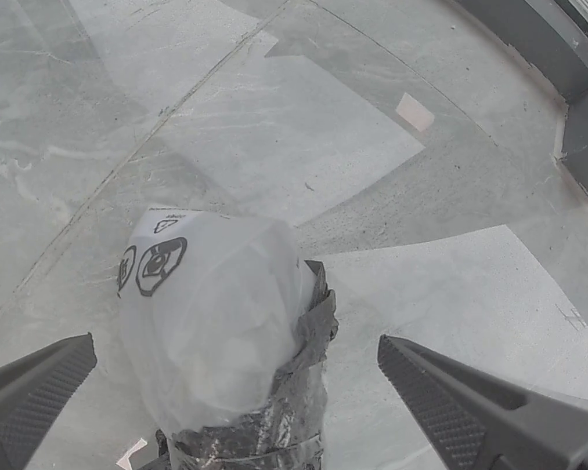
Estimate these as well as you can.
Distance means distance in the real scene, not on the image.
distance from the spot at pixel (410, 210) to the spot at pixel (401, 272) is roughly 4 centimeters
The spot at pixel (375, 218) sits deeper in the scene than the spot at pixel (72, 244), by 4 centimeters.
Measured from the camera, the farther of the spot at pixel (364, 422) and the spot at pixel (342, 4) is the spot at pixel (342, 4).
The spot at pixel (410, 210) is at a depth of 18 centimeters.
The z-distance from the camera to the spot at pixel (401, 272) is 18 centimeters.
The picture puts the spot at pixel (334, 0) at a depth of 19 centimeters.
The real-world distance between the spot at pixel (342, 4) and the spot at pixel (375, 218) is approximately 16 centimeters.
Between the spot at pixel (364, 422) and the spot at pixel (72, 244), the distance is 19 centimeters.
